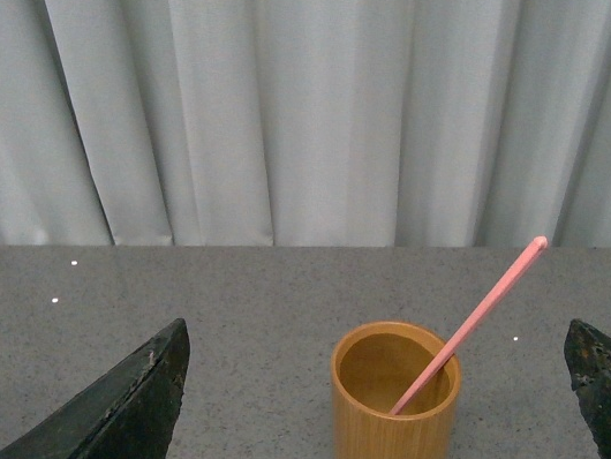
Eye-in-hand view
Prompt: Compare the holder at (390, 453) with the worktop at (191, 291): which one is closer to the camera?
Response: holder

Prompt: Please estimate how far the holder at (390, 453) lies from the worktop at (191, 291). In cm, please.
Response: 35.3

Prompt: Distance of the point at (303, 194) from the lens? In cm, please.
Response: 61.6

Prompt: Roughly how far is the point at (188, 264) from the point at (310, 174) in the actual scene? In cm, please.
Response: 19.7

